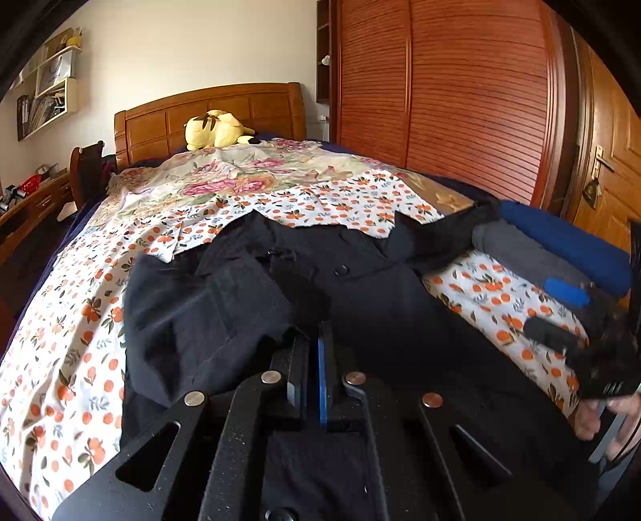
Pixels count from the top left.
excess range of the point at (519, 327) relative to the point at (414, 381) - 0.04 metres
camera-to-point at (202, 242) distance - 0.50 metres
the point at (379, 158) camera range - 1.22 metres
depth reading for the point at (349, 73) - 1.16 metres
